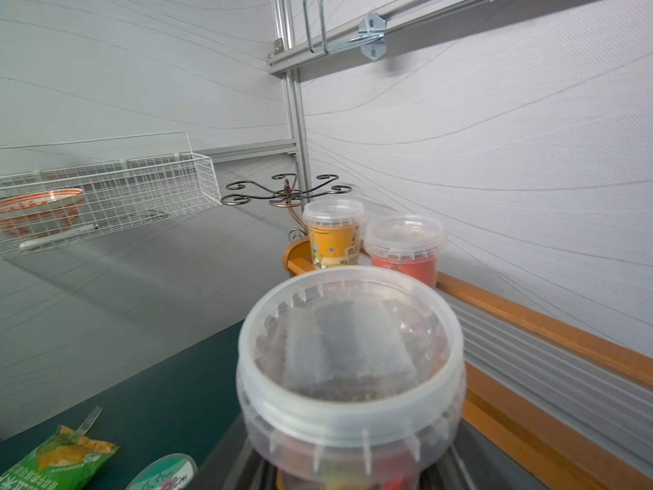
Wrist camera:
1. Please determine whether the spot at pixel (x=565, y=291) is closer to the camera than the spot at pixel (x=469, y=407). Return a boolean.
false
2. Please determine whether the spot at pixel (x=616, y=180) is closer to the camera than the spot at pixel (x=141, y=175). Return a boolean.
true
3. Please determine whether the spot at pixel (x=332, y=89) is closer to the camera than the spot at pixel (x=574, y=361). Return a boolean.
false
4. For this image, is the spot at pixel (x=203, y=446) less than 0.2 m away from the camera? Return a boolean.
true
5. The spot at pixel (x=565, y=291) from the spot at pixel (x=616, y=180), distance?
about 0.157 m
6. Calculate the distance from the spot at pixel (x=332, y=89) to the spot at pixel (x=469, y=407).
about 0.678 m
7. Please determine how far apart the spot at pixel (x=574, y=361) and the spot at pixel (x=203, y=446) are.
about 0.239 m
